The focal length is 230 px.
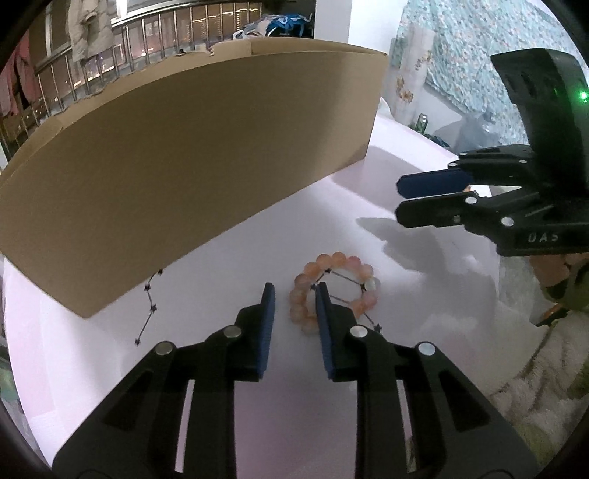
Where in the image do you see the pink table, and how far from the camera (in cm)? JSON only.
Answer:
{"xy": [258, 228], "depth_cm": 15.8}

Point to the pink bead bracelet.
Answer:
(333, 291)

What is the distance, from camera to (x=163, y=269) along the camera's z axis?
0.438 feet

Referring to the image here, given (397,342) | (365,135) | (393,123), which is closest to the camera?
(397,342)

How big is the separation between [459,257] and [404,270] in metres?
0.06

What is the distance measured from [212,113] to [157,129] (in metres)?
0.03

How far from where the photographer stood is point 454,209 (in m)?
0.10

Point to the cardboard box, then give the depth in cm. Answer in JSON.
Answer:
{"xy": [184, 166], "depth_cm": 9.8}

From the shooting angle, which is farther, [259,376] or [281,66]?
[281,66]

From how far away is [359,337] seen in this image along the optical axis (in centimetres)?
7.2

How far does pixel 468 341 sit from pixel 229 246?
18.1 centimetres

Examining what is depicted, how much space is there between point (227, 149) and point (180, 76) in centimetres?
4.9

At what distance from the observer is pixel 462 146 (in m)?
1.10

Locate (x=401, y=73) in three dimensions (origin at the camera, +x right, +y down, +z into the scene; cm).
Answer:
(67.4, -103.7, 105.4)

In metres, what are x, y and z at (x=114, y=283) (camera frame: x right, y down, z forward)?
(-0.116, 0.031, 0.108)

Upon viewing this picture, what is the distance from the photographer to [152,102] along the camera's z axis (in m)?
0.07

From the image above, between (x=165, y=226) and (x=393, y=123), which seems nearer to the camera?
(x=165, y=226)

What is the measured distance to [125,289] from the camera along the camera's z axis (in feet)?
0.39

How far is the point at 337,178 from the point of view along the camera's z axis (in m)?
0.20

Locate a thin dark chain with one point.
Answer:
(152,308)

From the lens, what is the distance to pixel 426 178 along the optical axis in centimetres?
13.7
